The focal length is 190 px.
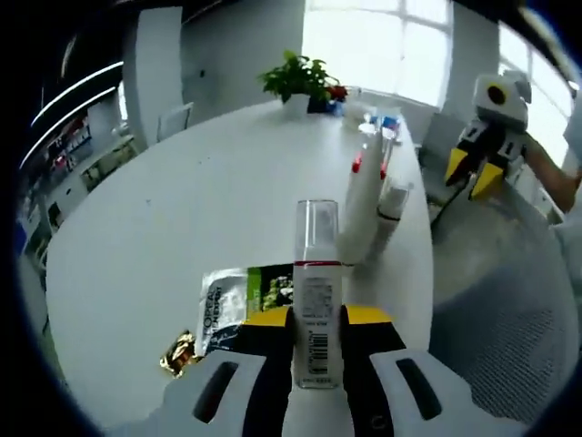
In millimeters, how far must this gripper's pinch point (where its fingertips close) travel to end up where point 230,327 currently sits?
120

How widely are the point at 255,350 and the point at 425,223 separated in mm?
356

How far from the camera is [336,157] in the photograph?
50.0 cm

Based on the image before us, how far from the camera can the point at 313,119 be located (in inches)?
33.88

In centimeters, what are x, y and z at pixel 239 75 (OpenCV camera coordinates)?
(-91.8, -194.9, 184.6)

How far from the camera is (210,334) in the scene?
16.9 centimetres

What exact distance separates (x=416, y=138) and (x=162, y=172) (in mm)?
2396

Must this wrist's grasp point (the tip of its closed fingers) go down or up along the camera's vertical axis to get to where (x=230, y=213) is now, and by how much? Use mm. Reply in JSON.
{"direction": "up", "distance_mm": 69}

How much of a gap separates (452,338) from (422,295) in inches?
3.07

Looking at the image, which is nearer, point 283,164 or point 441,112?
point 283,164

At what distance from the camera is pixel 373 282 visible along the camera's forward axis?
0.762ft

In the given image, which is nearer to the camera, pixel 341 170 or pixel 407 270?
pixel 407 270

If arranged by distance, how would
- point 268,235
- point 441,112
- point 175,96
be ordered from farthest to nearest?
point 175,96 > point 441,112 > point 268,235

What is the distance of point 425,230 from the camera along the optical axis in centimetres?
30.6

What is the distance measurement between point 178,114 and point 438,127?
183.8cm

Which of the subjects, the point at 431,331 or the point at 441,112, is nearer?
the point at 431,331

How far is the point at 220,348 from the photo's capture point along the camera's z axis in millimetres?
159

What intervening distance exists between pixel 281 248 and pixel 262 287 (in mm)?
66

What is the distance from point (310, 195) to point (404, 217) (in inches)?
7.21

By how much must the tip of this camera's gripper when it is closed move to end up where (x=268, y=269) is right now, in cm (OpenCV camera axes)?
(-5.0, 0.9, 11.4)

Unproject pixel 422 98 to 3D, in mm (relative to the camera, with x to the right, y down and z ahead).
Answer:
(1275, -1411, 1558)

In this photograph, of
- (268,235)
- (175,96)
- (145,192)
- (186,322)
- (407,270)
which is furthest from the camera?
(175,96)

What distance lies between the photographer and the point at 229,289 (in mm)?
215

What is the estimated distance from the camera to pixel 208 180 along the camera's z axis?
0.402m

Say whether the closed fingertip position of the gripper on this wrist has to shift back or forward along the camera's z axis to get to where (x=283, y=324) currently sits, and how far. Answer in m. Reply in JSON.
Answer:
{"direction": "back", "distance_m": 0.040}

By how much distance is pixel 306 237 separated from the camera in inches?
4.68

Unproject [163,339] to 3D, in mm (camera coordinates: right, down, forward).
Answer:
(-177, 139, 150)
